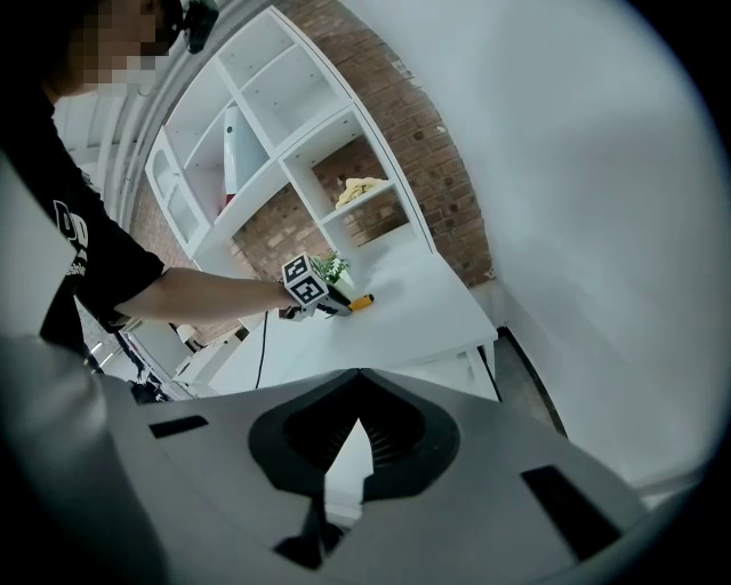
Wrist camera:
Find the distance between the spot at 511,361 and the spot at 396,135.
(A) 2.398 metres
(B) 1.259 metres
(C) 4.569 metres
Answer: (B) 1.259 metres
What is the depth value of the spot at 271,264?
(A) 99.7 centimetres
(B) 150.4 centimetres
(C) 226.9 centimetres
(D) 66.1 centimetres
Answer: (A) 99.7 centimetres
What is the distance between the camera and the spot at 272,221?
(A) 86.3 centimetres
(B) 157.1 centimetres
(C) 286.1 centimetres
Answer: (A) 86.3 centimetres
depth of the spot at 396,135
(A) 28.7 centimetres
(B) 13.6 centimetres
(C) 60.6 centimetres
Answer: (C) 60.6 centimetres
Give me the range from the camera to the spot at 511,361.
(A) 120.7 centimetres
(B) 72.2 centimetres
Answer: (B) 72.2 centimetres
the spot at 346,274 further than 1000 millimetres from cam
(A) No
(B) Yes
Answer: (A) No
